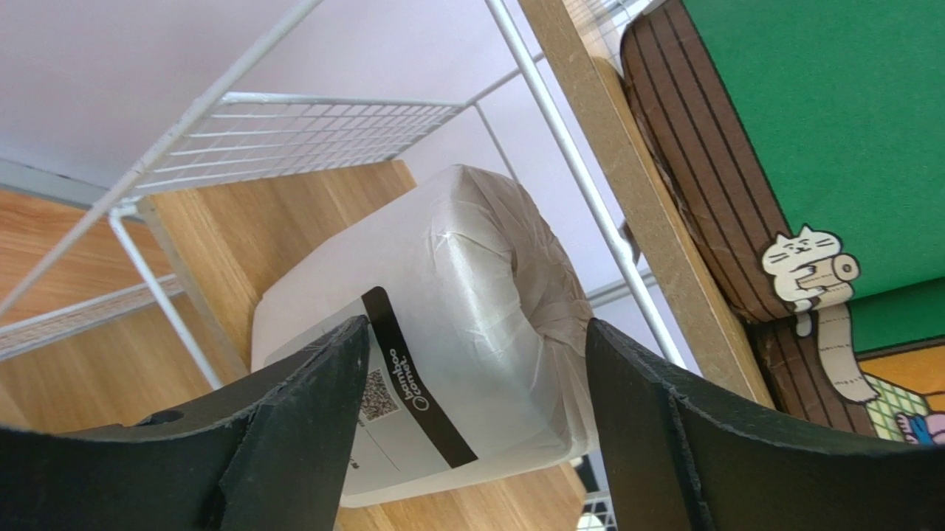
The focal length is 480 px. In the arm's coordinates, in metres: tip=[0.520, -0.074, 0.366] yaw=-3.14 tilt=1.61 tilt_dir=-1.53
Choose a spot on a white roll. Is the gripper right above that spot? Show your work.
White roll: pixel (465, 277)
Where the gripper would land: (476, 330)
Offset right in the image ≈ -0.022 m
Offset up in the image ≈ -0.001 m
Image right, in the arm's axes = (cos(yaw), sin(yaw)) = (cos(-3.14), sin(-3.14)) = (-1.000, -0.002)
Image up, in the arm's axes = (-sin(yaw), cos(yaw)) = (0.002, -1.000)
Move = offset right · image right + offset up · image up = -0.022 · (-1.000, -0.002) + (-0.001) · (0.002, -1.000) = (0.022, 0.001) m
Target = tip + move = (0.520, -0.074) + (0.022, 0.001) = (0.542, -0.073) m
Length of the move = √(0.022² + 0.001²) = 0.022 m
Lined up (within 0.02 m)? 0.022 ≥ 0.02, so no
